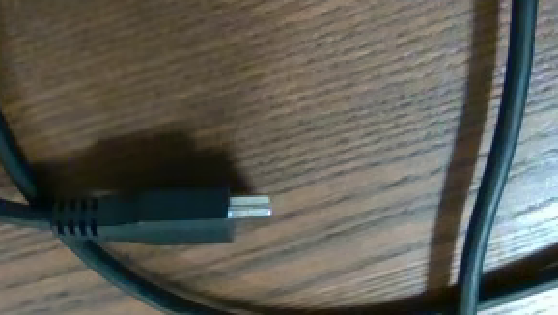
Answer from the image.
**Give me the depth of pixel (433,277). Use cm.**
16.8 cm

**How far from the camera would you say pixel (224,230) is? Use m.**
0.146 m

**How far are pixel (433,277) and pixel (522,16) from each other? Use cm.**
7.0 cm

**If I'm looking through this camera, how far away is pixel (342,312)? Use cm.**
17.1 cm

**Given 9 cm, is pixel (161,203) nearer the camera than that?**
nope

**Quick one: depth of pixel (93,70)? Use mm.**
152 mm

